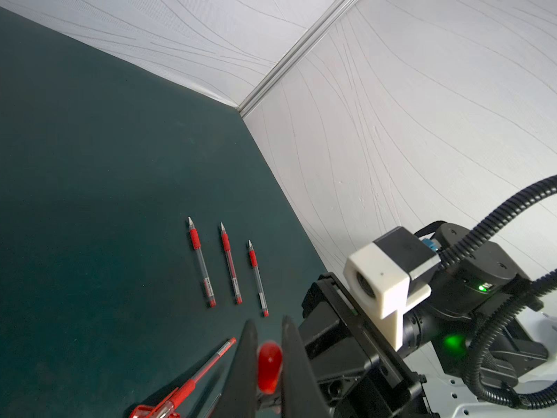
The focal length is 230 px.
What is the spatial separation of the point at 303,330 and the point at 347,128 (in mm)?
608

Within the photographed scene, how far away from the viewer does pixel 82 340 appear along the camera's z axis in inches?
8.14

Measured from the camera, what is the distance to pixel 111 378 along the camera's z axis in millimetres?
211

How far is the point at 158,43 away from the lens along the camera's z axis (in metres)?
0.469

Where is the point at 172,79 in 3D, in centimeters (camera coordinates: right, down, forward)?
(-26.4, -30.1, 55.9)

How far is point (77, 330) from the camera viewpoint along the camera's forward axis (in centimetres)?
20.7

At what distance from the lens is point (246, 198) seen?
54.8cm

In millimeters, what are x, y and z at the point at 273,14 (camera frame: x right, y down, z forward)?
(-14, -455, 572)

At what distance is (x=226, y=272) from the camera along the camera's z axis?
386mm

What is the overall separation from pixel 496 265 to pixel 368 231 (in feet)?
1.600

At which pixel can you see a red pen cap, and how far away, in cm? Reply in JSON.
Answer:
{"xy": [269, 368], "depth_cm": 9.1}

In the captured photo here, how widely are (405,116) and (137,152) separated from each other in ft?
2.056

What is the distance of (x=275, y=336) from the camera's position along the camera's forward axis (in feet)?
1.313

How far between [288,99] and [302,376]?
31.07 inches

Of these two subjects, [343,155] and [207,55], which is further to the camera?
[343,155]

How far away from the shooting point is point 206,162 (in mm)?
491

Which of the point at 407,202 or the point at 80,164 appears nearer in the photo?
the point at 80,164

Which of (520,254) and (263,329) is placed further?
(520,254)
